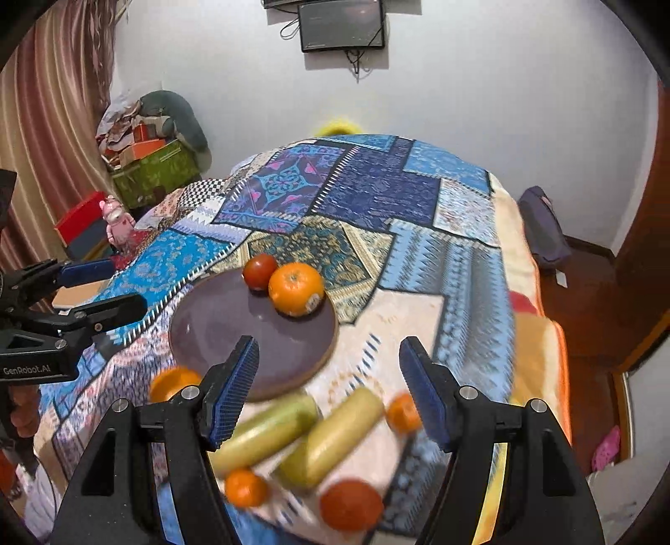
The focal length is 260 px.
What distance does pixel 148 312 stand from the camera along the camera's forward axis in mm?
303

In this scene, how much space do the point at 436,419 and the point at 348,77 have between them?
1.375 metres

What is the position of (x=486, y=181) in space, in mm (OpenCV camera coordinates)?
(354, -214, 471)

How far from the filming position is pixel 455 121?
100.0 centimetres

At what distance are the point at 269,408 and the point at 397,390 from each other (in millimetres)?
117

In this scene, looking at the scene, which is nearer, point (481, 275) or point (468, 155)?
point (481, 275)

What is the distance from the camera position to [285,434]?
0.179 meters

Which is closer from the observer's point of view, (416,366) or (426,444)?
(416,366)

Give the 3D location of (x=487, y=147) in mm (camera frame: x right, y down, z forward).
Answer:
(829, -678, 1034)

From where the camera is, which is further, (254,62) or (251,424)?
(254,62)

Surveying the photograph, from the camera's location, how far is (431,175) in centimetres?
46.0

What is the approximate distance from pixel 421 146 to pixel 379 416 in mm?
592

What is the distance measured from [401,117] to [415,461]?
134.7cm

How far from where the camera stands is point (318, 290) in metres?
0.289

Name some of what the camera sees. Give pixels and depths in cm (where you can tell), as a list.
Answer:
- brown round plate (218, 318): 29.0 cm
- wall monitor (341, 23)
- red tomato (260, 271): 30.7 cm
- orange (296, 289): 28.1 cm

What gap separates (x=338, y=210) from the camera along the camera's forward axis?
1.426ft

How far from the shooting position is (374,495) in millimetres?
131

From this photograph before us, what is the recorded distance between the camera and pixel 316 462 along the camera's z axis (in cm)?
15.7
